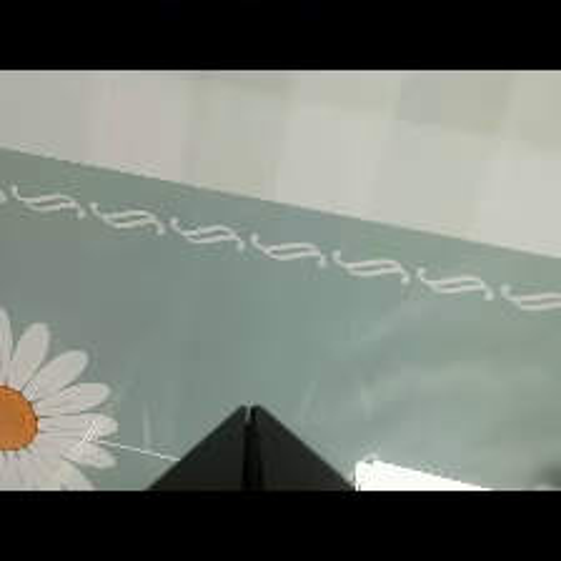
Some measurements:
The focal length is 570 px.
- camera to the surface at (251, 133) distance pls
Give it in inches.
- roughly 9.2 in
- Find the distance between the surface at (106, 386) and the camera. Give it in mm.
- roughly 285 mm
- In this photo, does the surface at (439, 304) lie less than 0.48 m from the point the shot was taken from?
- yes
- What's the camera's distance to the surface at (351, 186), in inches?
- roughly 9.3 in
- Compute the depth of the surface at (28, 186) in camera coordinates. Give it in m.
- roughly 0.253 m
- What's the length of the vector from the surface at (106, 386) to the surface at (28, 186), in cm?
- roughly 10.1 cm
